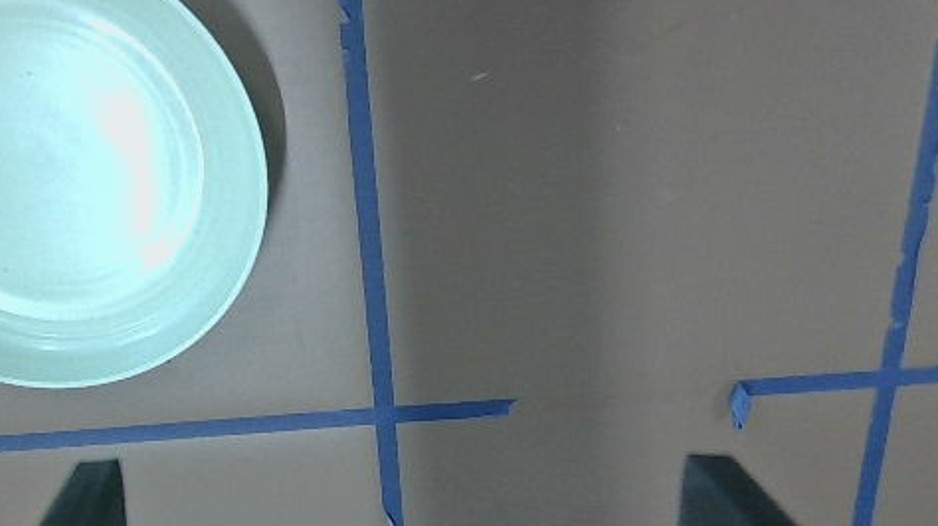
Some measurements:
Seen from the wrist camera, the plate @ <26, 159> sits off the gripper axis vertically, at 3 cm up.
Moving straight along its axis, the tool tip reaches the level of the plate @ <26, 159> after 24 cm.
